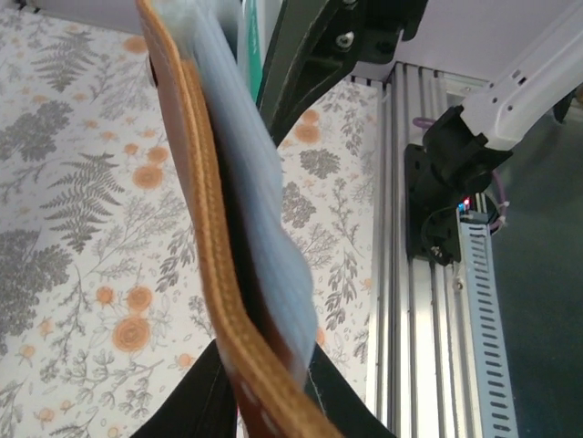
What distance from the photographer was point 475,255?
1.813ft

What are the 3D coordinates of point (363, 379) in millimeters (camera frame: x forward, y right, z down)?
(442, 78, 176)

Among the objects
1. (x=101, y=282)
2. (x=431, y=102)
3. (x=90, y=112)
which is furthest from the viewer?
(x=431, y=102)

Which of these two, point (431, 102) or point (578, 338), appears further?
point (431, 102)

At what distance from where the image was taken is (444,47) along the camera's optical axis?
725 mm

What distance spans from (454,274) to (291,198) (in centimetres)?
23.3

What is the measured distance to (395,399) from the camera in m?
0.437

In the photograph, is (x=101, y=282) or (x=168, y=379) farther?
(x=101, y=282)

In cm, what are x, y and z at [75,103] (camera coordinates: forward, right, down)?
(57.2, -33.0, -17.6)

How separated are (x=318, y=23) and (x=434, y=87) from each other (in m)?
0.679

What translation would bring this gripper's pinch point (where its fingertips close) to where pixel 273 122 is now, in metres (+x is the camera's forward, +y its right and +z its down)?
(0.036, 0.000, -0.066)

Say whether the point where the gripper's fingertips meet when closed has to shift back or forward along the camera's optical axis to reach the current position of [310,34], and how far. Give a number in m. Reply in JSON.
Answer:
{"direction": "forward", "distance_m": 0.034}

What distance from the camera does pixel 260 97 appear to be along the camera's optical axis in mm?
129

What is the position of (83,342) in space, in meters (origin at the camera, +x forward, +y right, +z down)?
(0.403, -0.223, 0.132)

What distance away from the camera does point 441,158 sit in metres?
0.484

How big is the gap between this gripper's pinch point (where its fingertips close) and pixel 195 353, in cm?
35.7

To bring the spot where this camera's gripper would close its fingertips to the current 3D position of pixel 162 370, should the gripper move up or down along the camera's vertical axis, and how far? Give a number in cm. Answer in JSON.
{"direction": "down", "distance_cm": 12.5}

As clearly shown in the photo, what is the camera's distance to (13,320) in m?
0.399

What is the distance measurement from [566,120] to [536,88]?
1.410 ft

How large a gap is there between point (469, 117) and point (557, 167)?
322 millimetres

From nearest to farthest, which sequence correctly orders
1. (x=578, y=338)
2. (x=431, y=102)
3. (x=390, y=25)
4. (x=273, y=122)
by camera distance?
1. (x=273, y=122)
2. (x=390, y=25)
3. (x=578, y=338)
4. (x=431, y=102)

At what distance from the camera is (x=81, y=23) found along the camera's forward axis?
0.672m

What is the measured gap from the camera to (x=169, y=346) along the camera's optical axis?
0.419m

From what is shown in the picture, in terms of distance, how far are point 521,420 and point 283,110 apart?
474 mm

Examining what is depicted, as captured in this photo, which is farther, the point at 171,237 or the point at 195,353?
the point at 171,237

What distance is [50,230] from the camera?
1.512 feet

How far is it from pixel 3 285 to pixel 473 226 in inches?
23.86
